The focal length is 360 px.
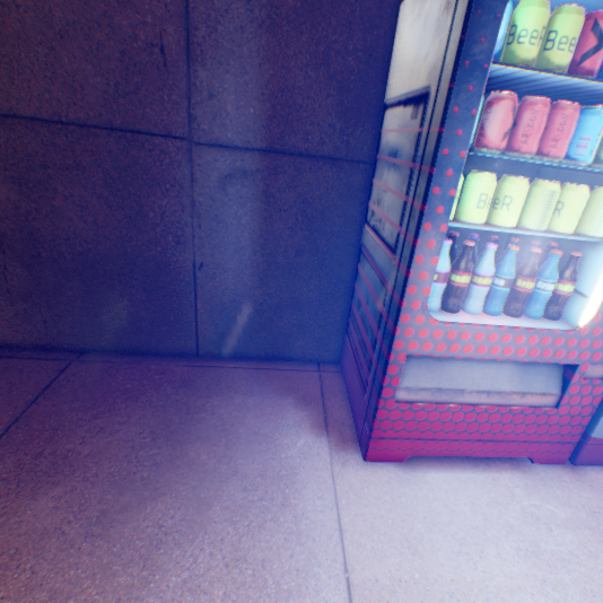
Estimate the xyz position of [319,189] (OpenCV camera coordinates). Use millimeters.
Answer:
(102, -626, 2030)

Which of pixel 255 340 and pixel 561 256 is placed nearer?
pixel 561 256

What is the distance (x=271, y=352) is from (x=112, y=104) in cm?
162

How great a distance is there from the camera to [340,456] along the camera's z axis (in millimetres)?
1772

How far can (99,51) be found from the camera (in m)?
1.75

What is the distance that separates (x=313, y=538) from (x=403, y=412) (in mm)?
639

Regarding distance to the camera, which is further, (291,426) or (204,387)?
(204,387)

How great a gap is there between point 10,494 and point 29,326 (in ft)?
3.77

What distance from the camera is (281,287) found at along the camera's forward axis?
2.27m

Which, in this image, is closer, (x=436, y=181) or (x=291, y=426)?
(x=436, y=181)

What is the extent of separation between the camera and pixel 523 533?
1467 millimetres

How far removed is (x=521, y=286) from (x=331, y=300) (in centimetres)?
109

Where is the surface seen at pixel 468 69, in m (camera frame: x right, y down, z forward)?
(0.51, -0.70, 1.08)

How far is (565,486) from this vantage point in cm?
171

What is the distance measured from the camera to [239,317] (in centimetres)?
235

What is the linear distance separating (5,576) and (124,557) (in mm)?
352

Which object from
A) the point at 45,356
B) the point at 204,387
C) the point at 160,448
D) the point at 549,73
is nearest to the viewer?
the point at 549,73

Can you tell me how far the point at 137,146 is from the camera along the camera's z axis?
192 cm

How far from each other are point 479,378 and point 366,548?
34.1 inches

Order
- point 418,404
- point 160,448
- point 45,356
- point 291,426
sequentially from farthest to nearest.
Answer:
point 45,356 → point 291,426 → point 160,448 → point 418,404

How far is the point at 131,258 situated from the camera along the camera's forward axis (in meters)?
2.16

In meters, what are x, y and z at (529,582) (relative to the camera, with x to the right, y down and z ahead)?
(0.86, 1.06, 1.29)

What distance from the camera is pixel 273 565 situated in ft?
4.27
